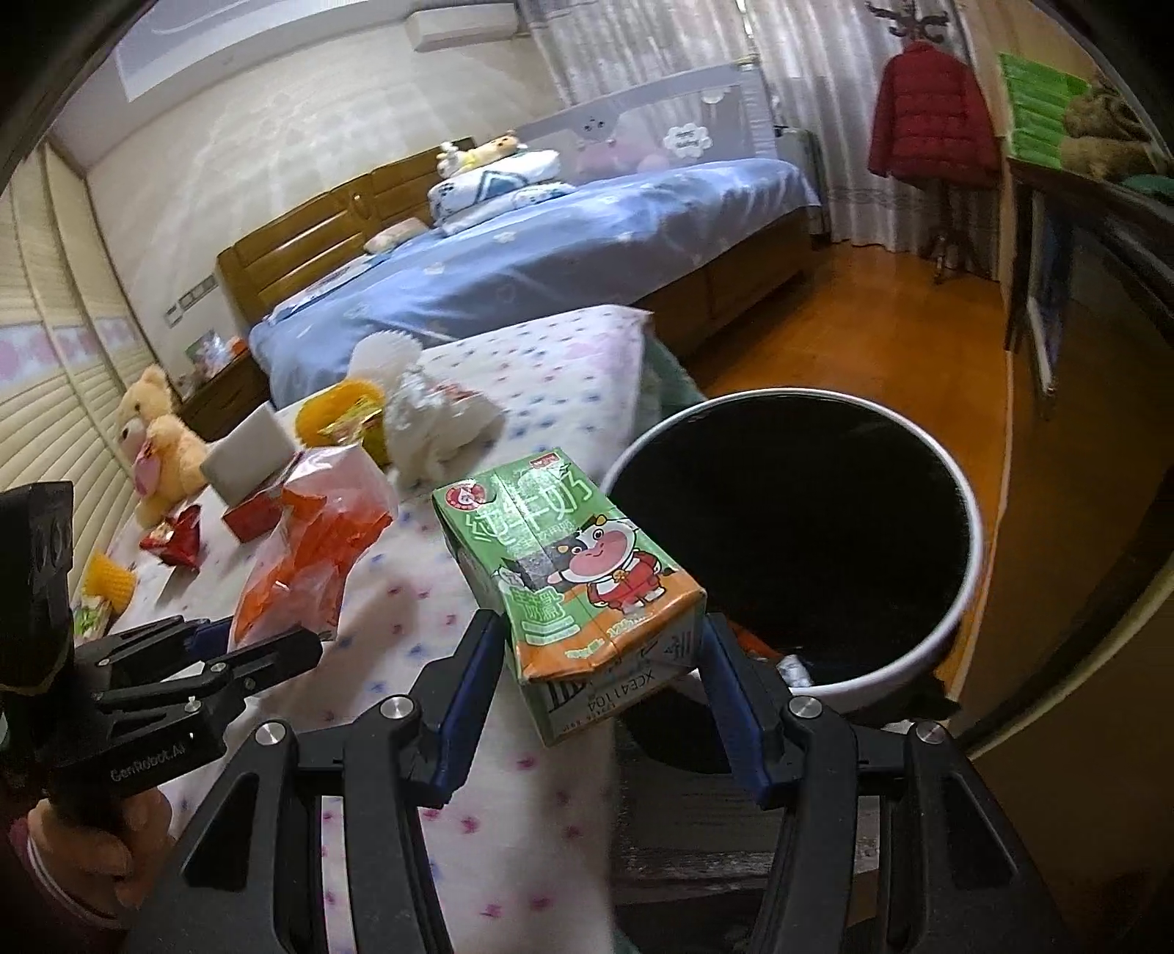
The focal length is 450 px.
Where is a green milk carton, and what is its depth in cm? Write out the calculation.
Location: (573, 565)
Edge pixels: (502, 614), (652, 540)
Size in pixels = sqrt((652 - 502)^2 + (614 - 540)^2) = 167 px
Actual size: about 4.0 cm
Distance = focal length * actual size / size in pixels = 450 * 4.0 / 167 = 10.8 cm
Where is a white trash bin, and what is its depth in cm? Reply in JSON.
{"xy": [954, 616], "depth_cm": 13.4}
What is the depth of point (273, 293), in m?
1.778
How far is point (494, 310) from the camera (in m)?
0.694
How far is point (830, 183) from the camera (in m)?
1.649
